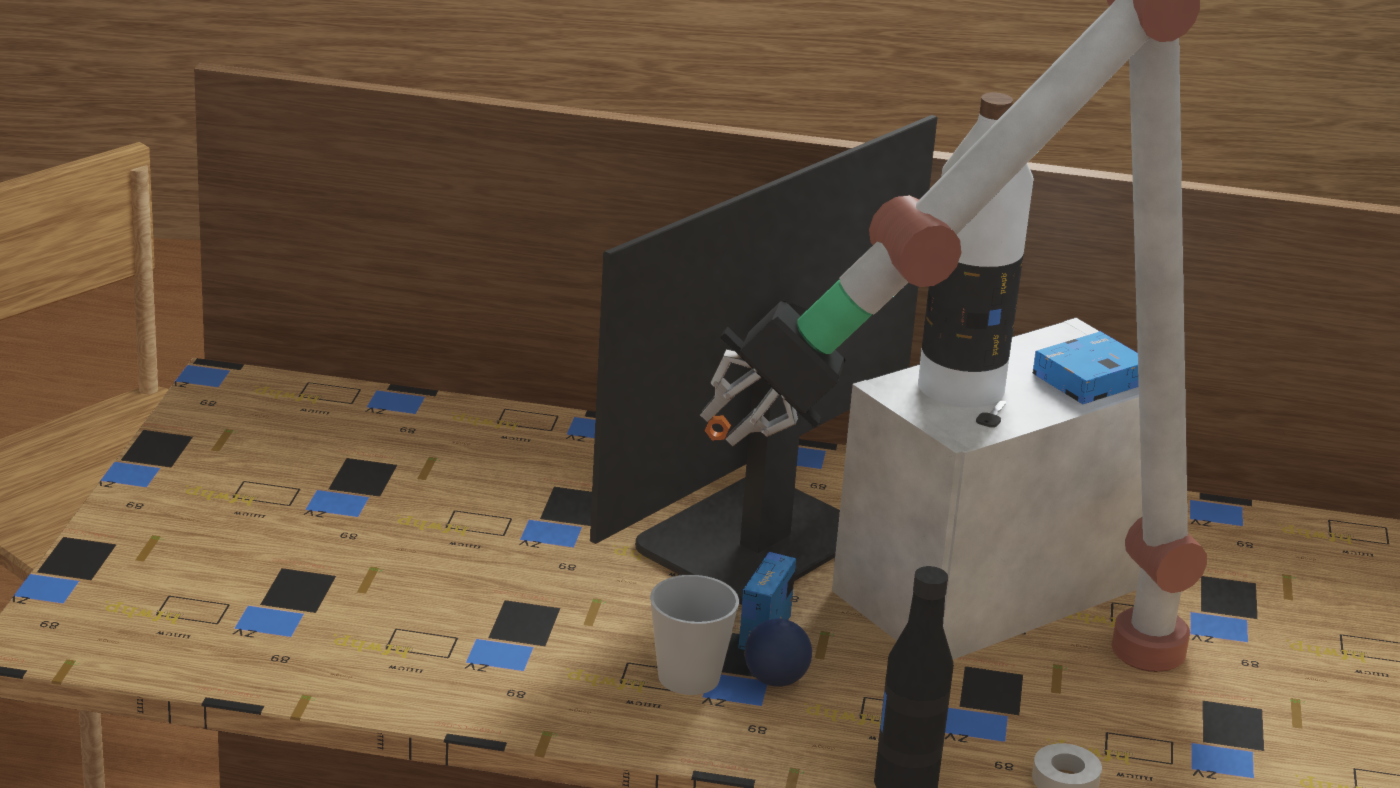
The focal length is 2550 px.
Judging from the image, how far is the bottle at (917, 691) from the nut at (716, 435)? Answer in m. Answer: Best guess: 0.30 meters.
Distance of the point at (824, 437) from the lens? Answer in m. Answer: I'd estimate 3.03 meters.
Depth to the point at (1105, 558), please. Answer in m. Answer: The camera is 2.66 meters from the point at (1105, 558).
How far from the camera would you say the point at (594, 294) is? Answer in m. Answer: 3.00 meters, roughly.
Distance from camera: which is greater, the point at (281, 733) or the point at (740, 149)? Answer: It's the point at (740, 149).
